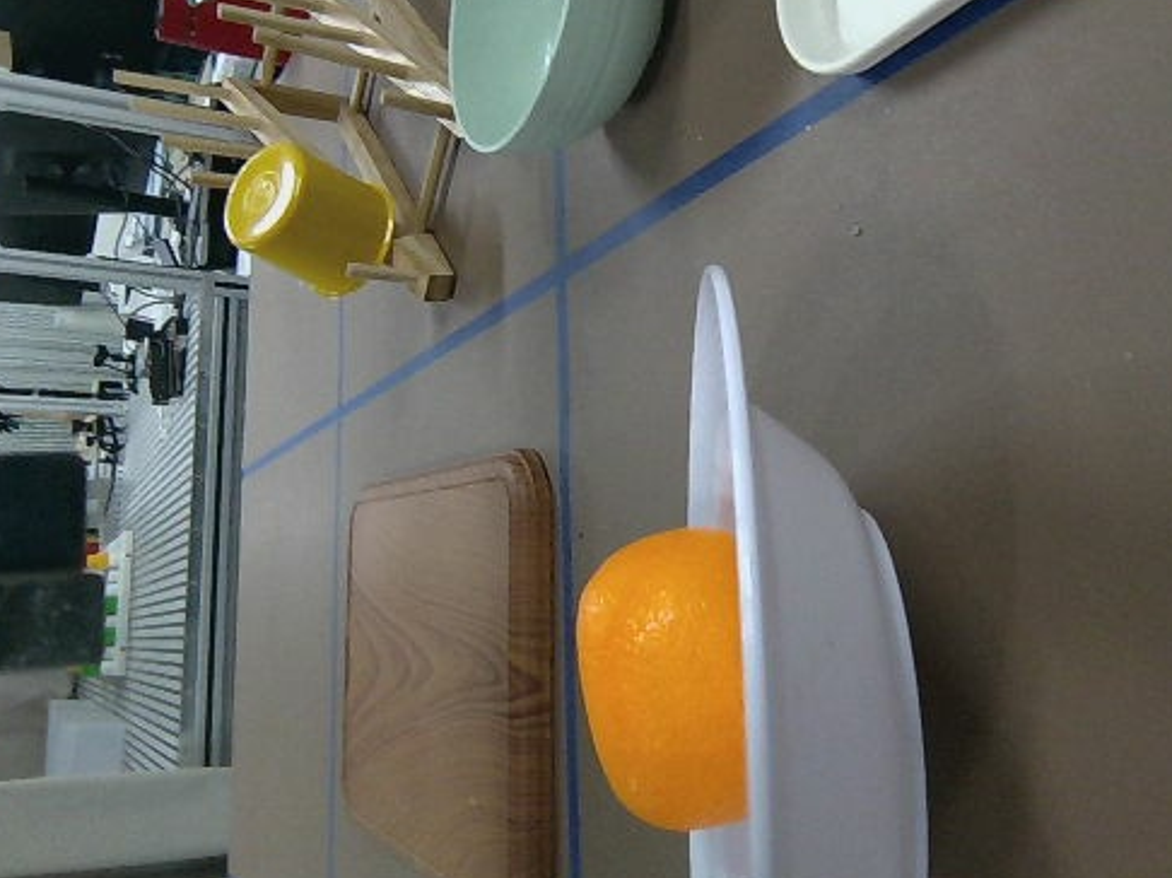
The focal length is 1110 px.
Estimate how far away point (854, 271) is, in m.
0.335
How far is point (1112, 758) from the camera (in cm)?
24.1
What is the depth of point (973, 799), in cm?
27.4
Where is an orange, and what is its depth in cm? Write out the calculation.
Location: (657, 635)
Edges: (653, 535), (668, 829)
Span in the image = sqrt((668 - 653)**2 + (829 - 535)**2) = 294 px
Physical span ~ 7.1 cm
Depth = focal length * physical span / span in the image = 1110 * 7.1 / 294 = 26.8 cm
